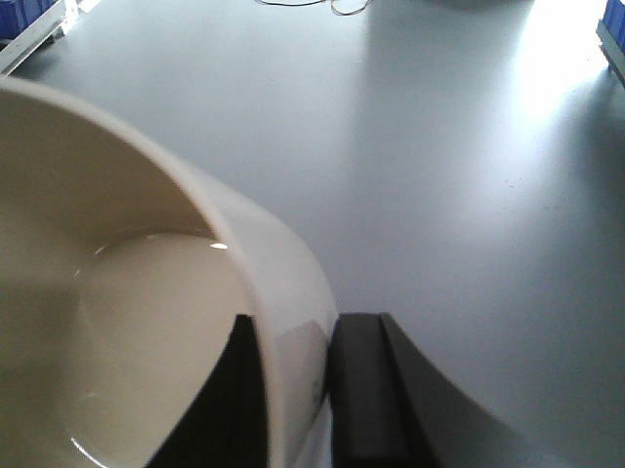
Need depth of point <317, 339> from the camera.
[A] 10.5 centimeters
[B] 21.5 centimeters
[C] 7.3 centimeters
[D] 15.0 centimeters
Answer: [A] 10.5 centimeters
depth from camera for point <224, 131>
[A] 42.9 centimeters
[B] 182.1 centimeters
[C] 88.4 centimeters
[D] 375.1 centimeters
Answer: [B] 182.1 centimeters
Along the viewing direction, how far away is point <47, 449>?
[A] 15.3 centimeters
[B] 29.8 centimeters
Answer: [A] 15.3 centimeters
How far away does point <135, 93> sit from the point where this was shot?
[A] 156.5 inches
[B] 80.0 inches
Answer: [B] 80.0 inches
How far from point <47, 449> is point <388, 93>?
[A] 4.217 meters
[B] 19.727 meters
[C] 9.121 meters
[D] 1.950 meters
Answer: [D] 1.950 meters
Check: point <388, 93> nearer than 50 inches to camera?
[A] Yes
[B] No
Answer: [B] No
